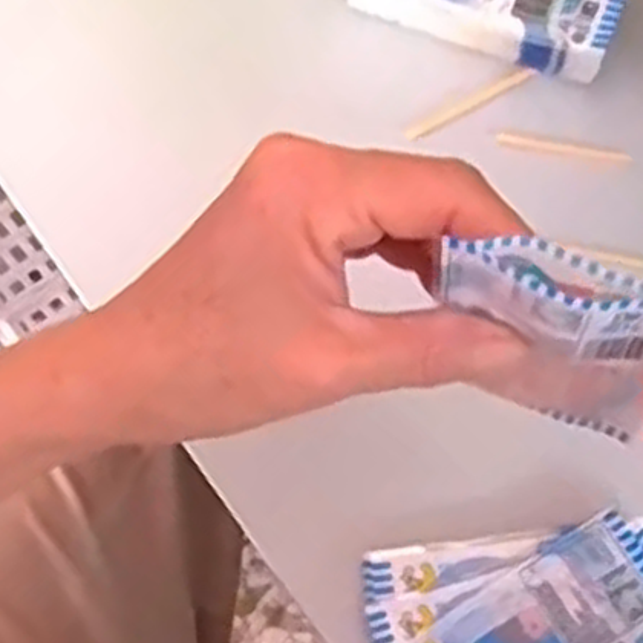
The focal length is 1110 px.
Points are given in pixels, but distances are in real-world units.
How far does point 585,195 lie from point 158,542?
27.7cm

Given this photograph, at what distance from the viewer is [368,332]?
28.6 centimetres

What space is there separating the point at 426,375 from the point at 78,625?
307 mm

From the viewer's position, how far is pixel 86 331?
29.9 centimetres

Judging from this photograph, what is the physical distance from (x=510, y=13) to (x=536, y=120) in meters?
0.044

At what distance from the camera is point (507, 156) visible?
1.513 ft

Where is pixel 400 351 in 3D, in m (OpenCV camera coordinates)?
(0.020, 0.008, 0.288)

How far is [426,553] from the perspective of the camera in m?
0.398

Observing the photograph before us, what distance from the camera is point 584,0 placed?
0.442m

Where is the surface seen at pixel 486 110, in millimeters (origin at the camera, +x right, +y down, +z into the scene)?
(67, -86, 462)

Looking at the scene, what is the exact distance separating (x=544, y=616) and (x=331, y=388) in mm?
158

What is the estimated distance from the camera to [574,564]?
39.7 centimetres

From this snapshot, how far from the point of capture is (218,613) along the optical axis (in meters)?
0.594

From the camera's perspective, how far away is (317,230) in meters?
0.276

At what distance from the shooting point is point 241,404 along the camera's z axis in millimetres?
289

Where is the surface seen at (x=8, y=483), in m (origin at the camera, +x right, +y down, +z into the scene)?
(-0.089, 0.046, 0.310)
